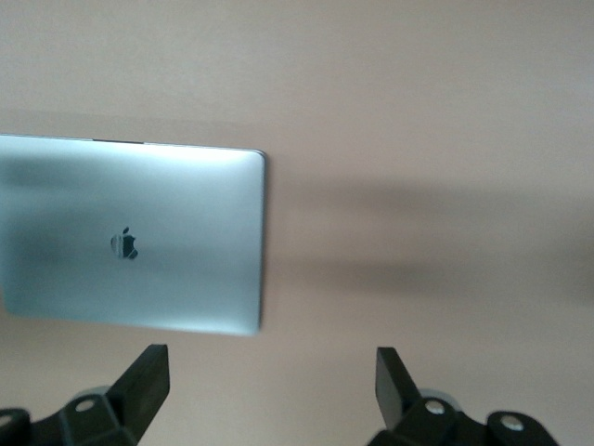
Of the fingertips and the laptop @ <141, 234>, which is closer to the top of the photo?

The laptop @ <141, 234>.

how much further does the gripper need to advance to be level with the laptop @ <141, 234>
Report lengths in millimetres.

236 millimetres.

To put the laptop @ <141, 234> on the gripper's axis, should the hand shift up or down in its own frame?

Up.

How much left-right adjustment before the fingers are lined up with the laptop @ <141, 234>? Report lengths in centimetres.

Left by 16 centimetres.

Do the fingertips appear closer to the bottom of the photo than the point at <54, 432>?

No.

